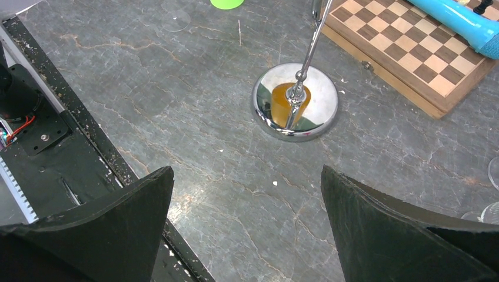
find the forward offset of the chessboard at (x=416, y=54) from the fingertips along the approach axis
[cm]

Around 31.6 centimeters to go.

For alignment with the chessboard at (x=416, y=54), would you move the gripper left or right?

The answer is right.

